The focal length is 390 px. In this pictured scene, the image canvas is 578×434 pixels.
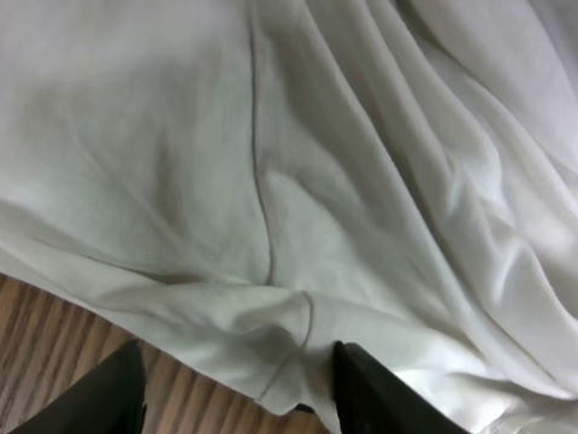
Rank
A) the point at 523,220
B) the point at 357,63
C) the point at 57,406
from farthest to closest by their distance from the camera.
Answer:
the point at 523,220 > the point at 357,63 > the point at 57,406

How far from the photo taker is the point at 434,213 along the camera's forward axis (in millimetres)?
110

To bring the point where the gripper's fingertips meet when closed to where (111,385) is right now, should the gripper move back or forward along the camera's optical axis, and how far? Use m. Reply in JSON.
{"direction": "back", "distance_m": 0.028}

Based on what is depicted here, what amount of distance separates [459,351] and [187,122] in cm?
10.9

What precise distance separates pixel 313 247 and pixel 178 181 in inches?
1.60

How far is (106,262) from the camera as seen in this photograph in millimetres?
98

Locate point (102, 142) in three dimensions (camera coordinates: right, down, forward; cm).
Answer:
(-4.6, -1.8, 9.2)

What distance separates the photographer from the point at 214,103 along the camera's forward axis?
97 millimetres

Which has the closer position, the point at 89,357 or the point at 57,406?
the point at 57,406

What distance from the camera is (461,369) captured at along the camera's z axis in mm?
134

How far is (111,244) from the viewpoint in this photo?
96 millimetres

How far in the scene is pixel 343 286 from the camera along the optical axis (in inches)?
4.51

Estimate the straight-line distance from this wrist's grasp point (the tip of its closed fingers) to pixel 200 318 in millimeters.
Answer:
16

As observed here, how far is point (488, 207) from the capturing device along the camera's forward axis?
116 mm

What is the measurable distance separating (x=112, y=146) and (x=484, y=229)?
10.0 cm

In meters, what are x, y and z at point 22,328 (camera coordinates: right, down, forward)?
(-0.080, 0.033, 0.108)

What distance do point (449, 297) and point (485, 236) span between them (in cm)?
2.1

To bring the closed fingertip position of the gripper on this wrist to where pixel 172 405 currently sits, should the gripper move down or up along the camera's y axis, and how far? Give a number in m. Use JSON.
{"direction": "down", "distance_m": 0.029}

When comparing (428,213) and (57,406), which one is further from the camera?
(428,213)

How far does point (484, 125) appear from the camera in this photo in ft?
0.380

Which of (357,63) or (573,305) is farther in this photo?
(573,305)

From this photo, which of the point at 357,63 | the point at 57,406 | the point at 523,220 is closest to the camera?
the point at 57,406

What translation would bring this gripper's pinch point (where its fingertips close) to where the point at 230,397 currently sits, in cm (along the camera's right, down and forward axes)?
(-1.0, 2.9, 4.1)

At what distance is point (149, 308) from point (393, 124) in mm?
79

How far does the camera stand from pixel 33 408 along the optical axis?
11.1 cm

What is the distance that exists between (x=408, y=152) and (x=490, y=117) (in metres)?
0.029

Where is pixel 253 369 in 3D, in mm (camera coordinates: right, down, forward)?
(-10, 43, 110)
